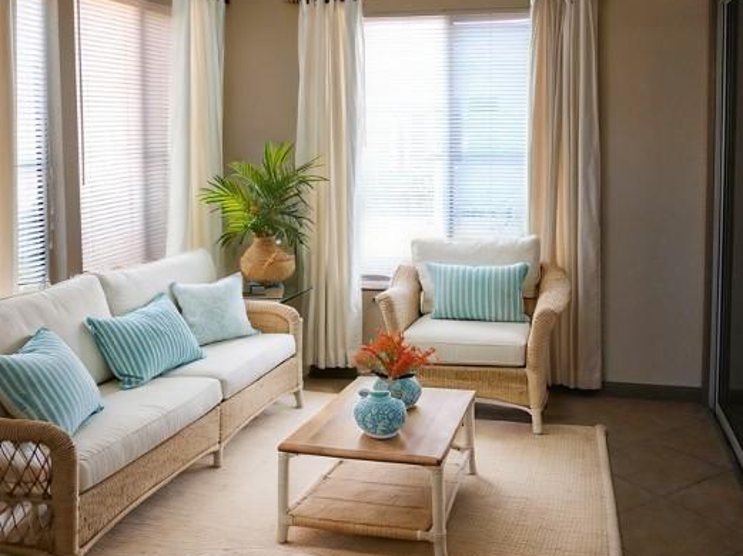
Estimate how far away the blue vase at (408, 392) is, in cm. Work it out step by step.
Endpoints: (407, 375), (407, 410)
Physical size ≈ 14.4 cm
Size in the image = 410 − 375 = 35 px
Focal length ≈ 820 px
Distance = focal length × physical size ÷ size in the image = 820 × 14.4 ÷ 35 = 337.4 cm
